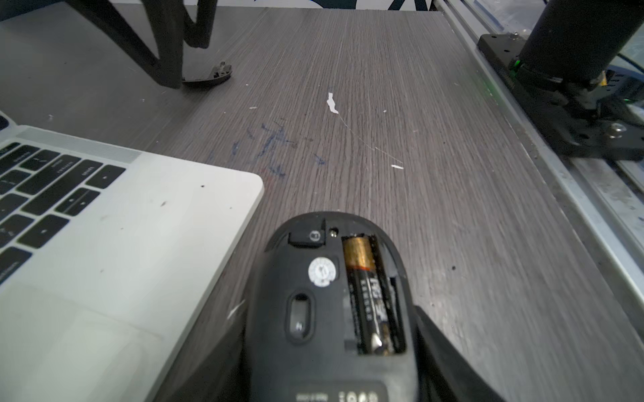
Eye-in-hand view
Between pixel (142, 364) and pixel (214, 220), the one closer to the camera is pixel (142, 364).
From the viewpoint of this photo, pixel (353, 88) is 22 centimetres away.
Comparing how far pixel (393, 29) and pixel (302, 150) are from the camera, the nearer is pixel (302, 150).
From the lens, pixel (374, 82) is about 23 centimetres away.
